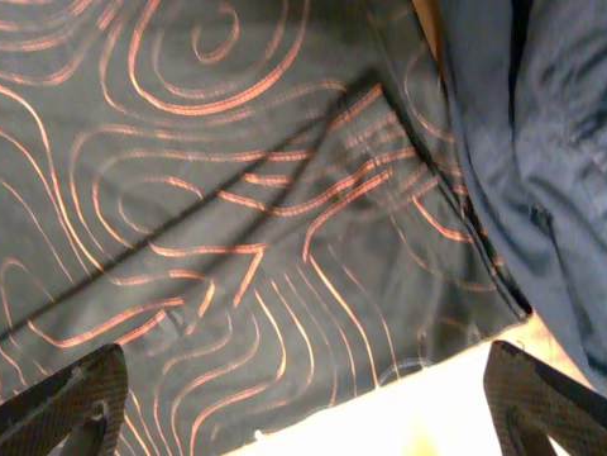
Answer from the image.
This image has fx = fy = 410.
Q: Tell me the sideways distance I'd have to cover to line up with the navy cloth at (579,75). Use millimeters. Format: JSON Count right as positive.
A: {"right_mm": 109}
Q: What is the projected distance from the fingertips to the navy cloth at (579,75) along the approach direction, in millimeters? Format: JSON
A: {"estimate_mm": 99}
